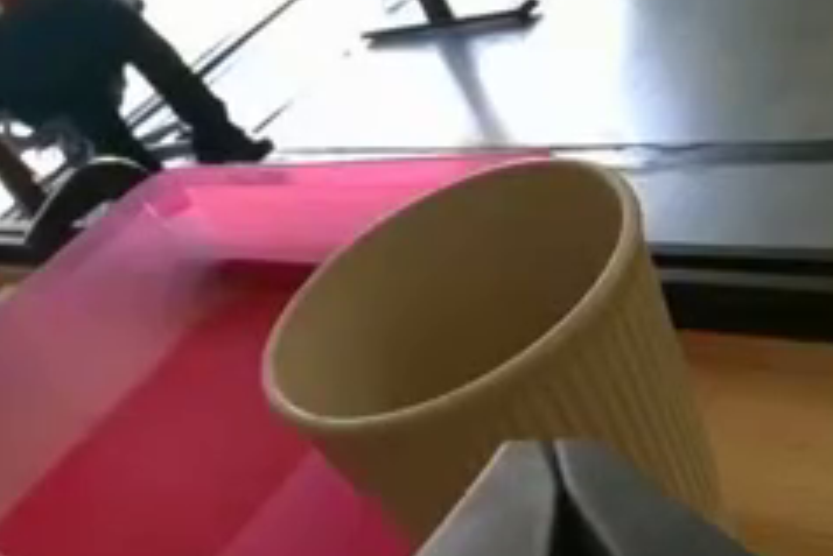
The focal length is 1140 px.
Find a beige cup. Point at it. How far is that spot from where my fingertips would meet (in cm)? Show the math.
Where the fingertips would meet: at (570, 481), depth: about 10.9 cm
Beige cup: at (474, 337), depth: about 26.9 cm
Forward = object depth - fingertip depth = 26.9 - 10.9 = 16.0 cm
Right of the fingertips: about -0.7 cm
Down from the fingertips: about -0.7 cm
Total distance = sqrt(forward^2 + right^2 + down^2) = sqrt(16.0^2 + (-0.7)^2 + (-0.7)^2) = 16.0 cm
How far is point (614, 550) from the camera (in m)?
0.08
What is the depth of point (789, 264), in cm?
33.9
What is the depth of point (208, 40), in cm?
390.0
